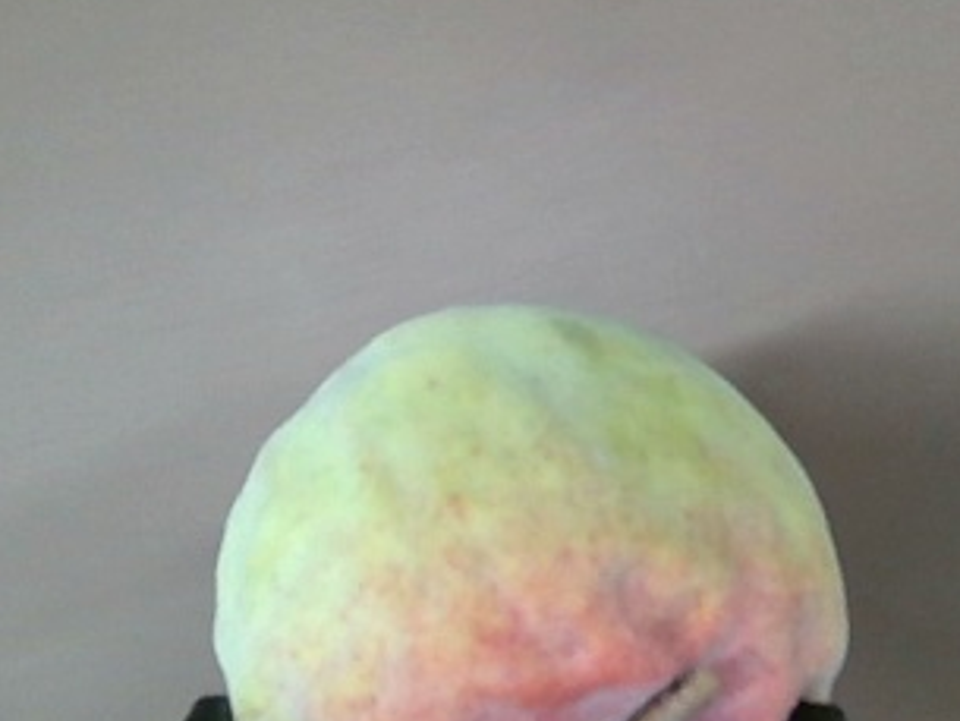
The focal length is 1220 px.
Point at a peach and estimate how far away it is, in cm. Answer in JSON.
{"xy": [530, 612], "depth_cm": 13.3}
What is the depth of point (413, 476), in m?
0.140
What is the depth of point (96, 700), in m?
0.297
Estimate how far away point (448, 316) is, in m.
0.161
